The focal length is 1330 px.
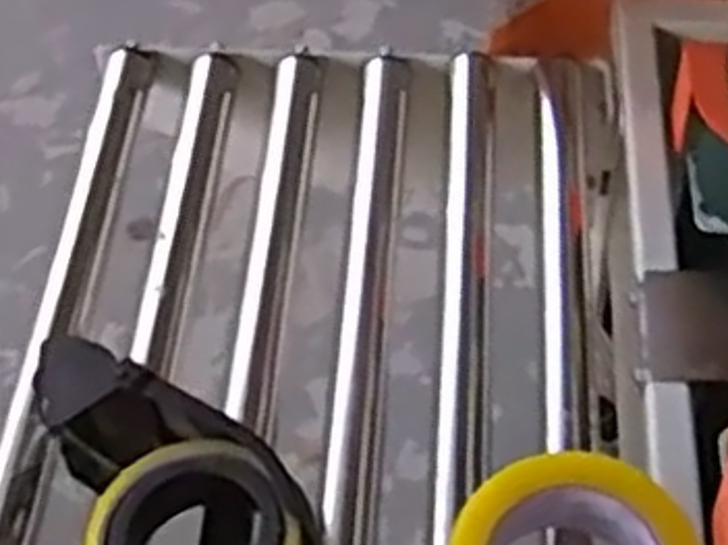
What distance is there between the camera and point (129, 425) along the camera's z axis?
2.158 ft

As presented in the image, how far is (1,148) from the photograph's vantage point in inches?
66.75

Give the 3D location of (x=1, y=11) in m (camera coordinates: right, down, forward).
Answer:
(-0.491, -0.355, 1.810)

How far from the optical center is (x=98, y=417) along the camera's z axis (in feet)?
2.15

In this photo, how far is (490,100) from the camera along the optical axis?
86.3 centimetres

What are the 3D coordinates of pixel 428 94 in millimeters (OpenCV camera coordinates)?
(42, -116, 854)

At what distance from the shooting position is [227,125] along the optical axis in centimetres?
85.9

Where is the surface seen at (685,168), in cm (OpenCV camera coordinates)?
(18.9, -6.1, 77.2)

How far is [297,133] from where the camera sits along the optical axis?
0.86 metres

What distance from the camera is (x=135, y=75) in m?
0.86

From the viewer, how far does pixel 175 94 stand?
872mm

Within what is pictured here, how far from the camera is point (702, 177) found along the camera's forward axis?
0.76 metres
